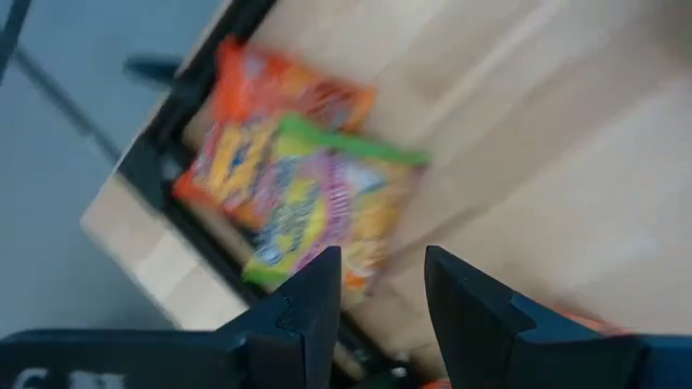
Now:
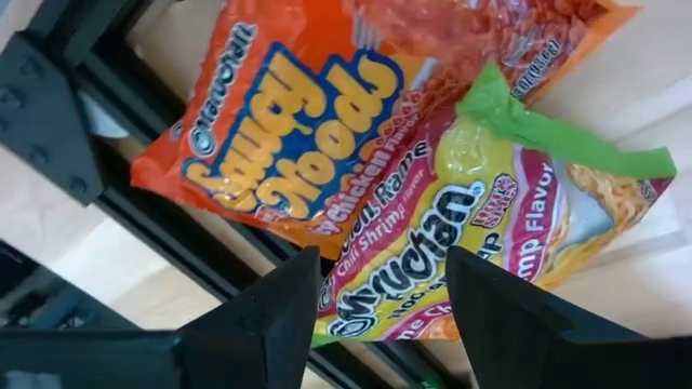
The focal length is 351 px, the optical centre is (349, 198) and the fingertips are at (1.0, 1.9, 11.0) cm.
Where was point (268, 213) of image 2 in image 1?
[233, 201]
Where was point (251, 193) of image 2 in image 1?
[222, 189]
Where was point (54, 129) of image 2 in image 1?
[148, 175]
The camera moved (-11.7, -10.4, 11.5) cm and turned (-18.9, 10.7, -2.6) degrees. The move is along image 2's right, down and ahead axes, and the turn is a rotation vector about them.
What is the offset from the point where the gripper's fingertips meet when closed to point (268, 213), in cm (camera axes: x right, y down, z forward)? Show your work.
Match in image 1: (233, 201)
Lens distortion: small
With the camera's turn undone = (233, 201) rotated by (18.9, -10.7, 2.6) degrees = (147, 68)
Disparity in y = 68 - 213 = -145 px
Pixels from centre = 68 - 198 = -130 px
Depth = (focal length · move down - pixels from centre · move ahead) / disparity = (351 · (-10.4) - (-130) · 11.5) / (-145) = (-3650.4 - (-1495)) / (-145) = -2155.4 / (-145) = 14.9 cm
Right of the camera = (x - centre x) · depth / focal length = (268 - 349) · 14.9 / 351 = -3.4 cm
Down from the camera = (y - centre y) · depth / focal length = (213 - 198) · 14.9 / 351 = 0.6 cm
From the fingertips = (right, down, depth) - fingertips = (-3.4, 0.6, 14.9) - (1.0, 1.9, 11.0) = (-4.4, -1.3, 3.9) cm
Between the fingers? no
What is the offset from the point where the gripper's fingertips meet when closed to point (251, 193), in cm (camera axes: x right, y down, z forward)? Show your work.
Match in image 1: (222, 189)
Lens distortion: small
With the camera's turn undone = (222, 189) rotated by (18.9, -10.7, 2.6) degrees = (131, 52)
Disparity in y = 52 - 193 = -141 px
Pixels from centre = 52 - 198 = -146 px
Depth = (focal length · move down - pixels from centre · move ahead) / disparity = (351 · (-10.4) - (-146) · 11.5) / (-141) = (-3650.4 - (-1679)) / (-141) = -1971.4 / (-141) = 14.0 cm
Right of the camera = (x - centre x) · depth / focal length = (251 - 349) · 14.0 / 351 = -3.9 cm
Down from the camera = (y - centre y) · depth / focal length = (193 - 198) · 14.0 / 351 = -0.2 cm
From the fingertips = (right, down, depth) - fingertips = (-3.9, -0.2, 14.0) - (1.0, 1.9, 11.0) = (-4.9, -2.1, 3.0) cm
Between the fingers? no
